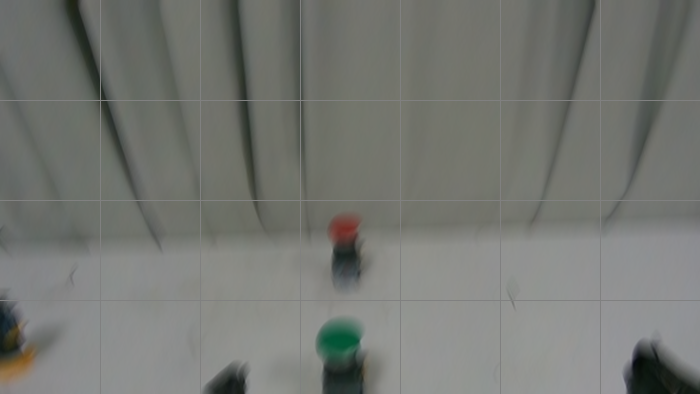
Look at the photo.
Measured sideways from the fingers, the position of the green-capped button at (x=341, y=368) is 4.2 centimeters left.
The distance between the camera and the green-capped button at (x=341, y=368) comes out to 40.6 centimeters.
